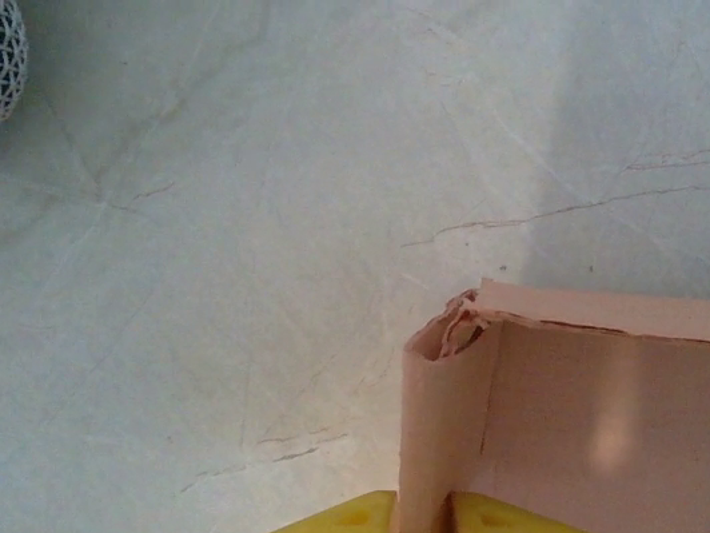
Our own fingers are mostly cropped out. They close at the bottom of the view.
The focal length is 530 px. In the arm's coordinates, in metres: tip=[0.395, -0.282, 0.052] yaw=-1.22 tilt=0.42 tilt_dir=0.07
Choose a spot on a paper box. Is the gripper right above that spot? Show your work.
Paper box: pixel (681, 430)
Going straight down, the gripper lands at: (423, 520)
Error right in the image ≈ 0.063 m
Error up in the image ≈ 0.009 m
Image right, in the arm's axes = (cos(yaw), sin(yaw)) = (cos(-1.22), sin(-1.22)) = (0.344, -0.939)
Image up, in the arm's axes = (-sin(yaw), cos(yaw)) = (0.939, 0.344)
Move = error right × image right + error up × image up = 0.063 × (0.344, -0.939) + 0.009 × (0.939, 0.344) = (0.030, -0.056) m
Goal = tip + move = (0.395, -0.282) + (0.030, -0.056) = (0.425, -0.338) m
Distance to move = √(0.030² + (-0.056)²) = 0.064 m
Lined up (within 0.02 m)? 0.064 ≥ 0.02, so no
